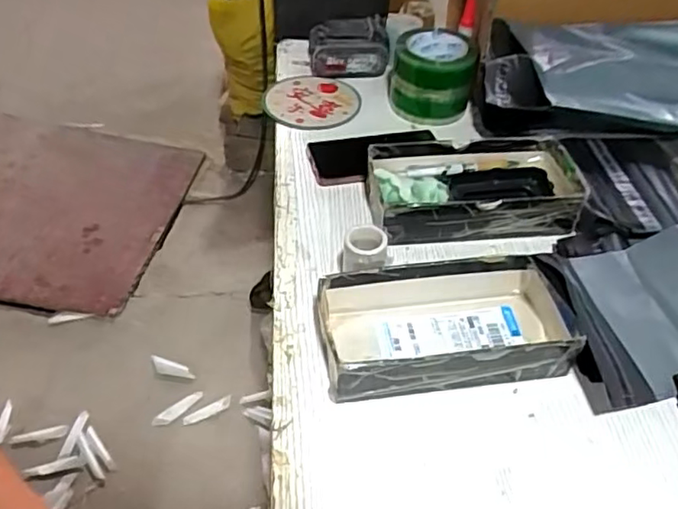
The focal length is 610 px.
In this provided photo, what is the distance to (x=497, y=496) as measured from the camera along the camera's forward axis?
1.542ft

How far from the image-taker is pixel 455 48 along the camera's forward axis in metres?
0.85

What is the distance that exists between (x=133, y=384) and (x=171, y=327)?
0.567 feet

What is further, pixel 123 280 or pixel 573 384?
pixel 123 280

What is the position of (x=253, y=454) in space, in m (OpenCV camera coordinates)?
(-0.188, 0.440, 1.345)

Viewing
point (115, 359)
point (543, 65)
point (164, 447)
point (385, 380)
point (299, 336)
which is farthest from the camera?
point (115, 359)

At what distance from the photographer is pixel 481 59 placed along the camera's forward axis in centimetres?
79.0

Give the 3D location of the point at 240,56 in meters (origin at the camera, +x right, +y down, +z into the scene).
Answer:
(-0.284, -0.571, 1.767)

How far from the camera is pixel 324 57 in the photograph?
2.908 ft

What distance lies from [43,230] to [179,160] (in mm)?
500

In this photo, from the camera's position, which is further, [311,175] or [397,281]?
[311,175]

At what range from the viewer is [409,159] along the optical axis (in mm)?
705

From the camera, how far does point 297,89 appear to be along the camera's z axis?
0.87 metres

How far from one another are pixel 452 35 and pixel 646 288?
0.43 meters

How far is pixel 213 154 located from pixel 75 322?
2.729ft

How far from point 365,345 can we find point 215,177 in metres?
1.56

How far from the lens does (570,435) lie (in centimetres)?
50.6

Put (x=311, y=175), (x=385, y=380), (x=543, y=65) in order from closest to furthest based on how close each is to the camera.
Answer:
1. (x=385, y=380)
2. (x=311, y=175)
3. (x=543, y=65)

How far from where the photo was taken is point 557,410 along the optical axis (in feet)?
1.71

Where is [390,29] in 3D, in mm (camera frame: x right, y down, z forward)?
(77, -335, 910)

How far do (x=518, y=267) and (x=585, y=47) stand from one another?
42.7 cm

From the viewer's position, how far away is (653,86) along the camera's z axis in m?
0.81

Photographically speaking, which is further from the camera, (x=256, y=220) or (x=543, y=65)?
(x=256, y=220)
